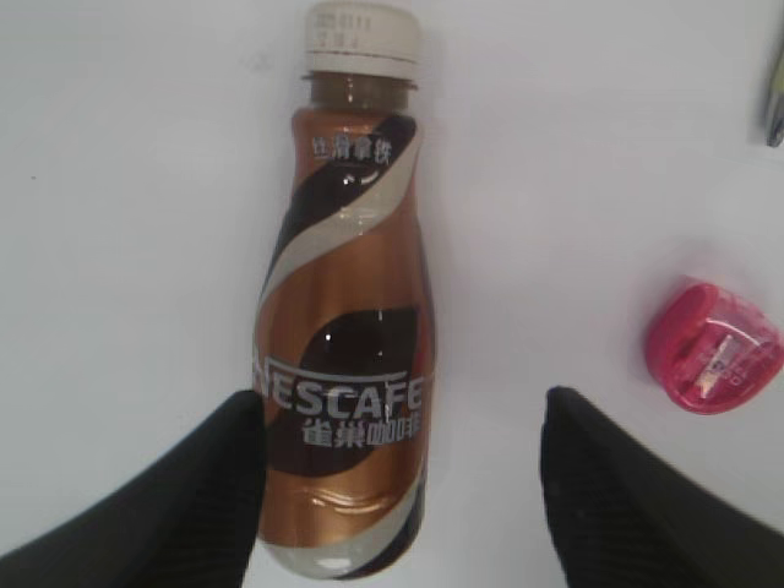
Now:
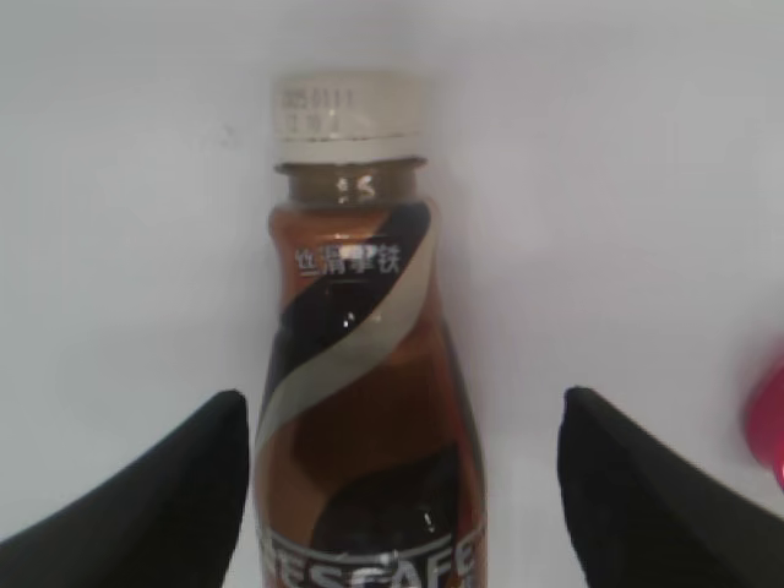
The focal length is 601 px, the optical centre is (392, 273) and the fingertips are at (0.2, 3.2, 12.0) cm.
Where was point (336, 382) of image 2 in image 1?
[331, 244]
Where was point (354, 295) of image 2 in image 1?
[353, 177]
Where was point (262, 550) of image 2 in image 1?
[258, 380]
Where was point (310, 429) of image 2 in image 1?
[307, 278]
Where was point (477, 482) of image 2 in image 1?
[429, 342]
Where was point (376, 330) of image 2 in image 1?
[367, 206]
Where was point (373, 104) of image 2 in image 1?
[385, 31]
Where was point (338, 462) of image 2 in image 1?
[327, 303]
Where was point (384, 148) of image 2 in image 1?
[388, 67]
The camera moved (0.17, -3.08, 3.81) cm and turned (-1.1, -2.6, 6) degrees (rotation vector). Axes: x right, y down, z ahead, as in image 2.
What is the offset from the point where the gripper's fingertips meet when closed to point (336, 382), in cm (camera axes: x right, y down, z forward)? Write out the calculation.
Match in image 1: (331, 244)
Lens distortion: small
Without the rotation = (331, 244) rotated by (1.1, 2.6, -6) degrees = (355, 238)
Disparity in y = 238 - 382 = -144 px
Pixels from centre = 238 - 273 = -35 px
Depth = (focal length * move down - pixels from centre * move ahead) / disparity = (601 * (-3.08) - (-35) * 3.81) / (-144) = (-1851.08 - (-133.35)) / (-144) = -1717.73 / (-144) = 11.9 cm
Right of the camera = (x - centre x) * depth / focal length = (336 - 392) * 11.9 / 601 = -1.1 cm
Down from the camera = (y - centre y) * depth / focal length = (382 - 273) * 11.9 / 601 = 2.2 cm
From the fingertips = (right, down, depth) - fingertips = (-1.1, 2.2, 11.9) - (0.2, 3.2, 12.0) = (-1.3, -1.0, -0.1) cm
If I closed now, would that point be between the fingertips? yes
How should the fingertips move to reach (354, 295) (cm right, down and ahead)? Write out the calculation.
Match in image 1: (353, 177)
Lens distortion: small
Without the rotation = (353, 177) rotated by (1.1, 2.6, -6) degrees = (370, 169)
Disparity in y = 169 - 295 = -126 px
Pixels from centre = 169 - 273 = -104 px
Depth = (focal length * move down - pixels from centre * move ahead) / disparity = (601 * (-3.08) - (-104) * 3.81) / (-126) = (-1851.08 - (-396.24)) / (-126) = -1454.84 / (-126) = 11.5 cm
Right of the camera = (x - centre x) * depth / focal length = (354 - 392) * 11.5 / 601 = -0.7 cm
Down from the camera = (y - centre y) * depth / focal length = (295 - 273) * 11.5 / 601 = 0.4 cm
From the fingertips = (right, down, depth) - fingertips = (-0.7, 0.4, 11.5) - (0.2, 3.2, 12.0) = (-0.9, -2.8, -0.5) cm
If I closed now, would that point be between the fingertips? no
